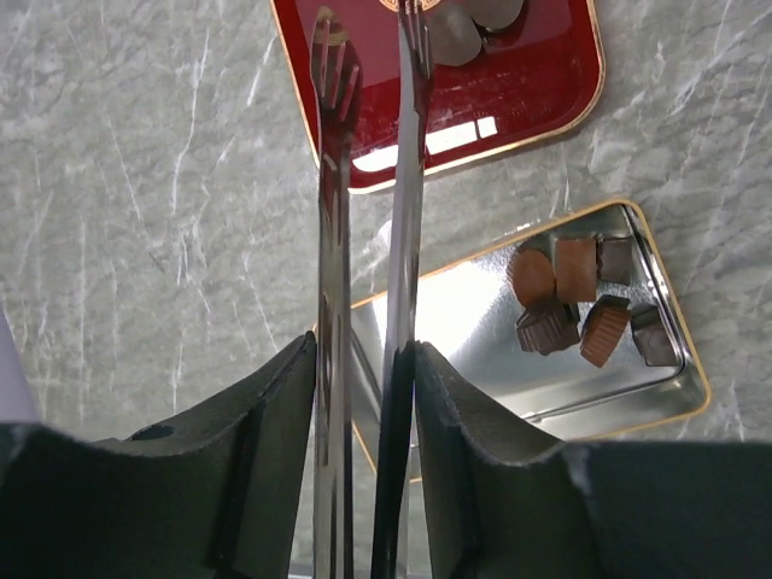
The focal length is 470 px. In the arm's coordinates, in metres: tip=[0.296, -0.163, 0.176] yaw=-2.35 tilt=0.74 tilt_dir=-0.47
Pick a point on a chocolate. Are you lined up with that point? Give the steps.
Chocolate: pixel (574, 253)
Where the gripper would land, going straight down: (446, 276)
Gap right in the image ≈ 0.074 m
Gap up in the image ≈ 0.019 m
Image right, in the arm's axes = (cos(yaw), sin(yaw)) = (cos(-2.35), sin(-2.35)) = (-0.703, -0.711)
Image up, in the arm's axes = (-sin(yaw), cos(yaw)) = (0.711, -0.703)
Move = gap right × image right + gap up × image up = 0.074 × (-0.703, -0.711) + 0.019 × (0.711, -0.703) = (-0.039, -0.066) m
Goal = tip + move = (0.296, -0.163) + (-0.039, -0.066) = (0.257, -0.229) m
Distance to move = √((-0.039)² + (-0.066)²) = 0.077 m
Lined up (within 0.02 m)? 0.077 ≥ 0.02, so no
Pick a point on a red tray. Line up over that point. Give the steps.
Red tray: pixel (534, 83)
Where the gripper would land, going straight down: (446, 276)
Gap right in the image ≈ 0.048 m
Gap up in the image ≈ 0.112 m
Image right, in the arm's axes = (cos(yaw), sin(yaw)) = (cos(-2.35), sin(-2.35)) = (-0.703, -0.711)
Image up, in the arm's axes = (-sin(yaw), cos(yaw)) = (0.711, -0.703)
Move = gap right × image right + gap up × image up = 0.048 × (-0.703, -0.711) + 0.112 × (0.711, -0.703) = (0.046, -0.113) m
Goal = tip + move = (0.296, -0.163) + (0.046, -0.113) = (0.342, -0.276) m
Distance to move = √(0.046² + (-0.113)²) = 0.122 m
Lined up before moving (within 0.02 m)? 0.122 ≥ 0.02, so no
